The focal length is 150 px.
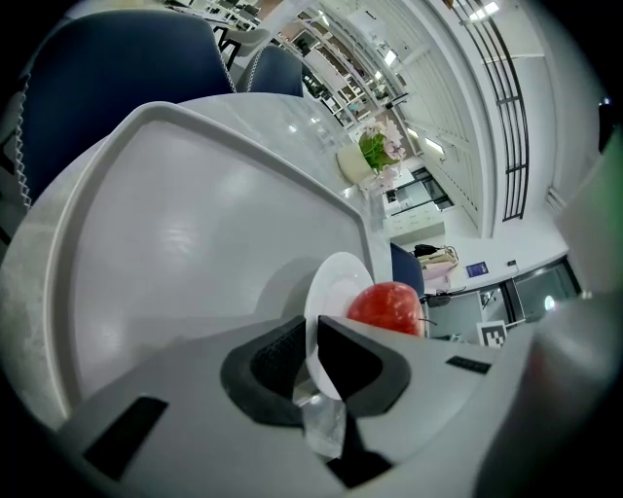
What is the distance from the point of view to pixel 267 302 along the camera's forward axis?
0.397 ft

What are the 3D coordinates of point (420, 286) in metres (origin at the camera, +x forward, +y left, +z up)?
(0.675, -0.591, -0.220)

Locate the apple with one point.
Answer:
(385, 307)

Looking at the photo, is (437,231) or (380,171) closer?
(380,171)

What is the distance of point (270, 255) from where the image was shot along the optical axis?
0.137 m

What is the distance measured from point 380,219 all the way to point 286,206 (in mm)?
539

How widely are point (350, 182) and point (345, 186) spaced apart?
0.064 meters

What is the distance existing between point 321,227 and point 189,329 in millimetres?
190

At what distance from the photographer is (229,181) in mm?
123

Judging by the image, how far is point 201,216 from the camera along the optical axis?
98 millimetres

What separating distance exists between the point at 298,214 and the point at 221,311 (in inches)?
5.34

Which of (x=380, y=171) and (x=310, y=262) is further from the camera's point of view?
(x=380, y=171)

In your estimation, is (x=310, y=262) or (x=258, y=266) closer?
(x=258, y=266)

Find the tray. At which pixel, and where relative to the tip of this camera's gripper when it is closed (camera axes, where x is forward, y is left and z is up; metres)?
[195, 223], offset (-0.016, 0.095, 0.070)

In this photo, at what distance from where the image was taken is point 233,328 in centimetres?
9.4

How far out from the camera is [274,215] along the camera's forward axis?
153mm

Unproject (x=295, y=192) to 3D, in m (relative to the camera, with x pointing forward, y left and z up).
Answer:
(0.189, 0.020, 0.072)

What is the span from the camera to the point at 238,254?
0.374 ft

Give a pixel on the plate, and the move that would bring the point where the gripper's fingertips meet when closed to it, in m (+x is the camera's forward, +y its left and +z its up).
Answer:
(337,283), offset (0.034, -0.019, 0.015)

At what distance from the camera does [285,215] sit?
16.6 cm
